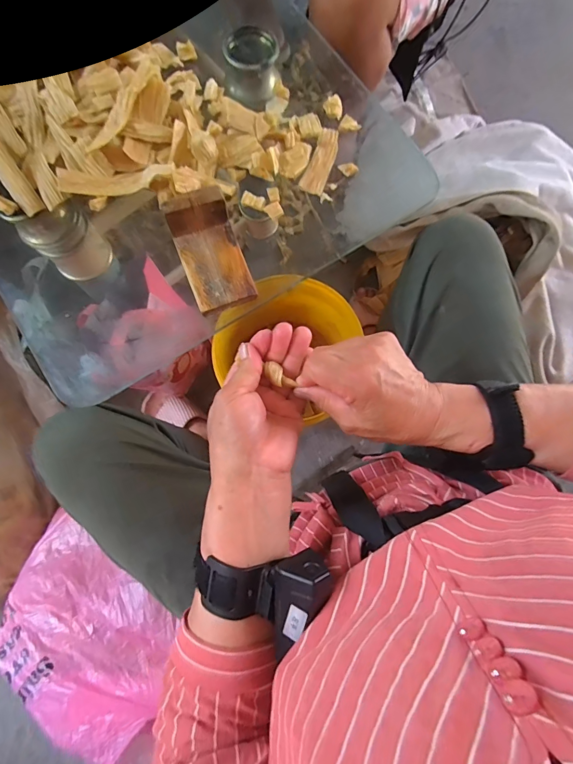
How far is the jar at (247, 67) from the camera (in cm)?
50.3
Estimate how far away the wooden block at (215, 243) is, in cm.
37.7
